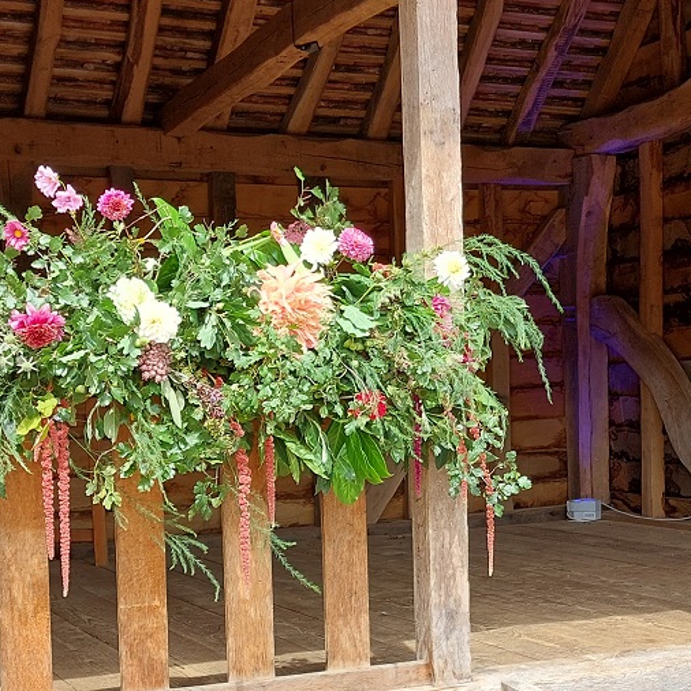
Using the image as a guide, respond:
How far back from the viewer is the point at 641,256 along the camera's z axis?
8584mm

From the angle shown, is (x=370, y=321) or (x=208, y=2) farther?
(x=208, y=2)

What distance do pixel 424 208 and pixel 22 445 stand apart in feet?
4.10

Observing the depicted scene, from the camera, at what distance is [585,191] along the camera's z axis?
29.2ft

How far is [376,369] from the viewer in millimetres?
3574

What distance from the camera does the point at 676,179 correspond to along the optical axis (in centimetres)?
843

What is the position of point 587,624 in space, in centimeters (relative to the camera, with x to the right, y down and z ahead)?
(86, 99, 498)

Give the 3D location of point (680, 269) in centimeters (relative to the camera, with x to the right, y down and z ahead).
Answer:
(196, -45, 834)

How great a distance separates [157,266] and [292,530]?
5.08 meters

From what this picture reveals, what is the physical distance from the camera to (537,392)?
9040 millimetres

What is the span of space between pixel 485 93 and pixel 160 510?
558 cm

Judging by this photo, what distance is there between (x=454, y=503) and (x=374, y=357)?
0.55 metres

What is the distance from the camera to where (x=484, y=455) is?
3778 millimetres

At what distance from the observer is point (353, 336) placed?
3556 millimetres

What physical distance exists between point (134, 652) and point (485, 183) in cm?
575

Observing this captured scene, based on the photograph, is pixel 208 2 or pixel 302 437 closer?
pixel 302 437

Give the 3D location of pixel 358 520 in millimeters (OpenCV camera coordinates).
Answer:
(34, 468, 3819)

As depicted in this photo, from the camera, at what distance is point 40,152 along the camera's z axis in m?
7.94

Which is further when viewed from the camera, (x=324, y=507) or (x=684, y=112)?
(x=684, y=112)

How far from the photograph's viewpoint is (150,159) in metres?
8.14

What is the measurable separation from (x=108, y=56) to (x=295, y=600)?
3.47 metres
